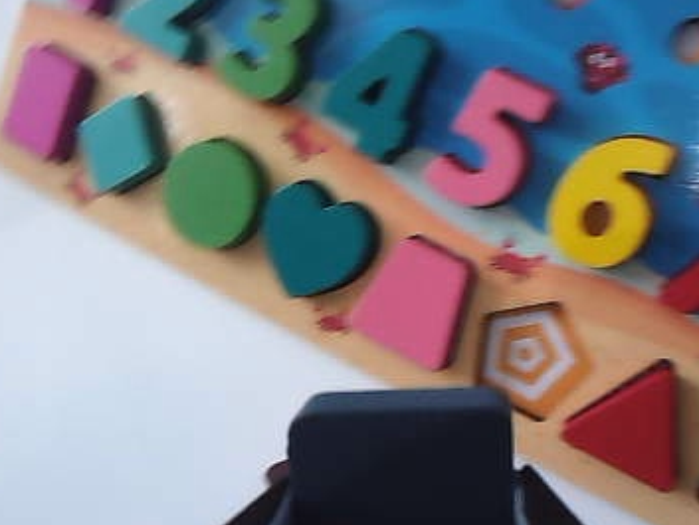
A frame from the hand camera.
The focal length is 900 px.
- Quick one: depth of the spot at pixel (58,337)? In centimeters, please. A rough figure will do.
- 32 centimeters
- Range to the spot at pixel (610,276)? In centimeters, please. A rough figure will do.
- 25 centimeters
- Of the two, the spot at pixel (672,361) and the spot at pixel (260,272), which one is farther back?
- The spot at pixel (260,272)
